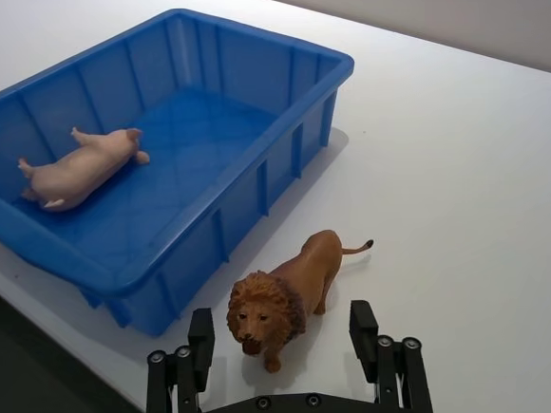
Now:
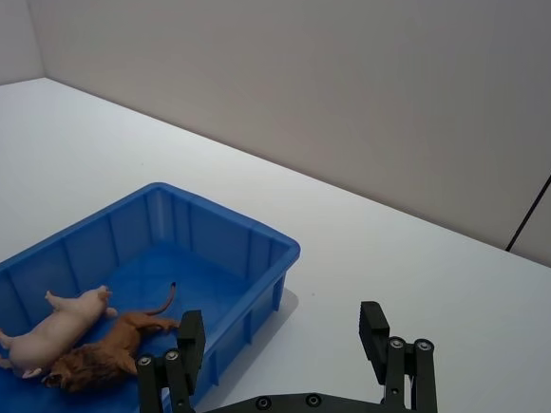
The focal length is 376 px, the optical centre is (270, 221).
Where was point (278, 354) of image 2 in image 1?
[331, 188]
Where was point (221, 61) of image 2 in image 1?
out of view
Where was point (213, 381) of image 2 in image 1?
[263, 211]
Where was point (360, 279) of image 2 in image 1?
[418, 116]
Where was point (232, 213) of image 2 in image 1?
[268, 33]
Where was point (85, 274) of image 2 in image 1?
[107, 114]
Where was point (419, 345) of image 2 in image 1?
on the gripper
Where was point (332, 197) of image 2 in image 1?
[378, 38]
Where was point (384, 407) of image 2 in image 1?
on the gripper
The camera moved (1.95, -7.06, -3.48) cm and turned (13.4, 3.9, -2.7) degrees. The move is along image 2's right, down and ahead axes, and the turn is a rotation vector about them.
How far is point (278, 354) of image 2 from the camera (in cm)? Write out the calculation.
Same point in image 1: (331, 188)
Lens distortion: small
Without the rotation = (331, 188) rotated by (-13.4, -3.9, 2.7) degrees = (305, 279)
Parallax in y = 279 - 354 = -75 px
Pixels from centre = 279 - 221 = 58 px
Depth = (focal length * move down - pixels from centre * move ahead) / parallax = (376 * (-7.06) - 58 * (-3.48)) / (-75) = (-2654.56 - (-201.84)) / (-75) = -2452.72 / (-75) = 32.7 cm
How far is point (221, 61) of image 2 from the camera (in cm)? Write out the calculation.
Same point in image 1: out of view, so can't triangulate
Depth by eye: about 57.8 cm
